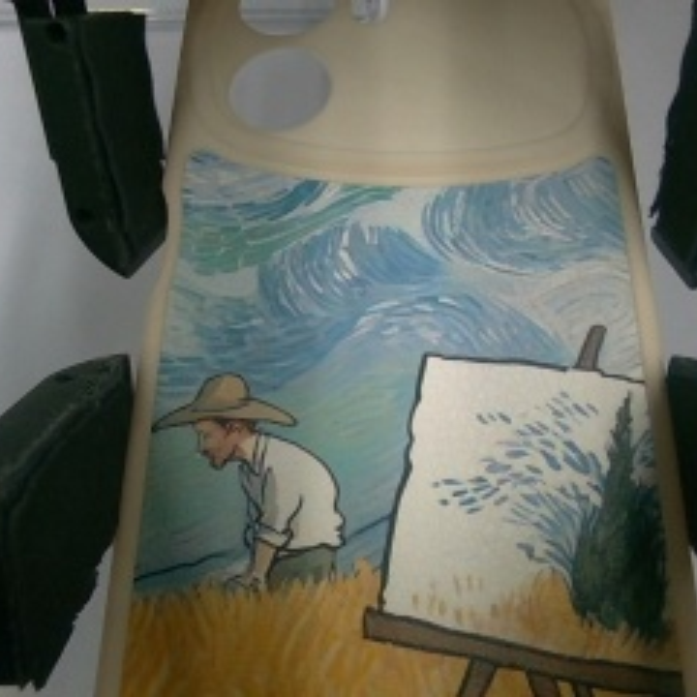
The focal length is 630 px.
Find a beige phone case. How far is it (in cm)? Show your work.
Pixel: (402, 509)
Endpoints: (146, 348), (657, 348)
Span in pixels = 657 - 146 = 511 px
Physical span ≈ 7.1 cm
Distance from the camera = focal length * physical span / span in pixels = 630 * 7.1 / 511 = 8.8 cm
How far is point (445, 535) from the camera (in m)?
0.08
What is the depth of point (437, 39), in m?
0.10
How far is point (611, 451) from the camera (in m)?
0.08
